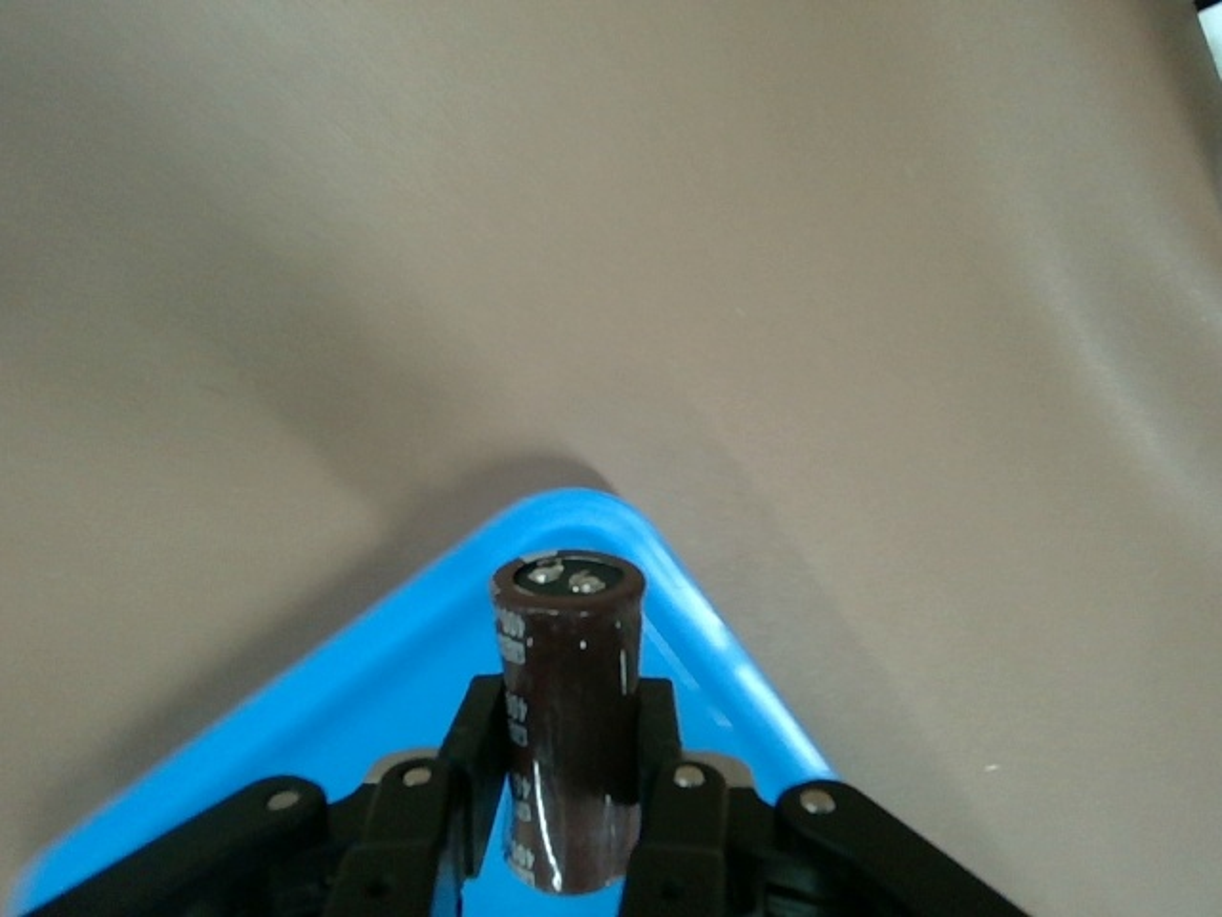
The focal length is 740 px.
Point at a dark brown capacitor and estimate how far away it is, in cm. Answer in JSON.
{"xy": [566, 602], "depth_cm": 13.1}
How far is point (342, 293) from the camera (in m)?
0.26
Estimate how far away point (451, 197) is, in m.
0.26
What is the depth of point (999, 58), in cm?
28.4
